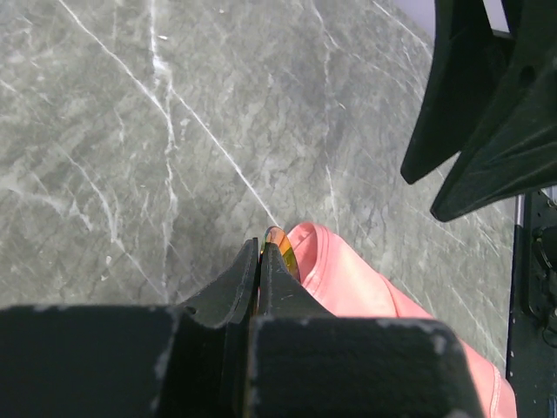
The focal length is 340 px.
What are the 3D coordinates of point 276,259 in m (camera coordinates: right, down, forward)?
(0.000, 0.017, 0.120)

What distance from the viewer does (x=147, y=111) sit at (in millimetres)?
260

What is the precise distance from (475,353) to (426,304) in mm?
57

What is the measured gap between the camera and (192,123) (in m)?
0.275

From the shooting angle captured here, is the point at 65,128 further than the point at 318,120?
No

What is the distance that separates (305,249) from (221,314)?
0.181 metres

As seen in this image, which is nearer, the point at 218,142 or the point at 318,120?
the point at 218,142

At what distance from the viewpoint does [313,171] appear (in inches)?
12.36

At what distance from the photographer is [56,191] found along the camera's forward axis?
21.4cm

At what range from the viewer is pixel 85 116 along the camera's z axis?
9.37 inches

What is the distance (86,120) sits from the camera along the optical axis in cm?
23.7

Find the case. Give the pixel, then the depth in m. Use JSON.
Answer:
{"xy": [365, 288], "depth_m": 0.265}

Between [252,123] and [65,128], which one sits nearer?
[65,128]

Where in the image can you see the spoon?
(278, 245)

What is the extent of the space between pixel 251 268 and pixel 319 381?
0.266ft

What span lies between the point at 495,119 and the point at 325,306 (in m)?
0.153

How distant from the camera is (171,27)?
299 millimetres

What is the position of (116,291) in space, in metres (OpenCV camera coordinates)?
(-0.100, 0.050, 0.209)

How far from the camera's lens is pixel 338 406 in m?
0.029
